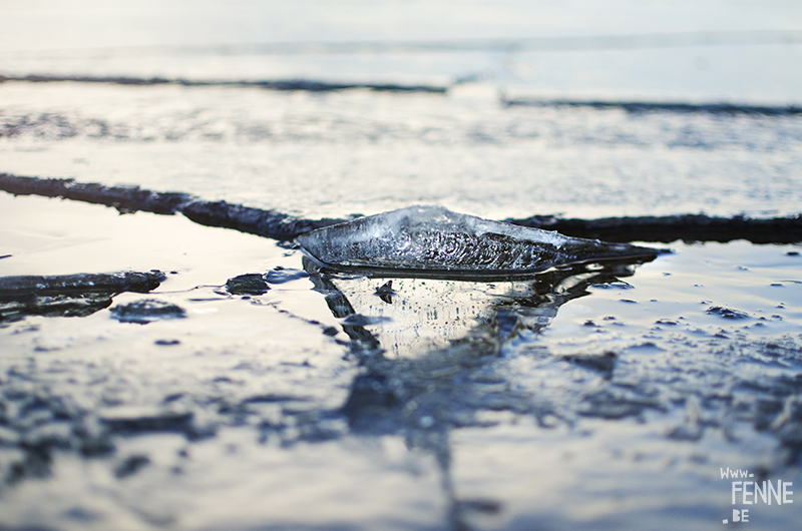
[request] Along the viewing direction, how far away is the ice shard located at (450, 245)? Measure in centimetres. No need to be exact.
[reply] The camera is 42 cm from the ice shard located at (450, 245).
[request] What's the biggest dimension of the ice shard located at (450, 245)? Measure in centimetres. No need to be exact.
[reply] close to 19 cm
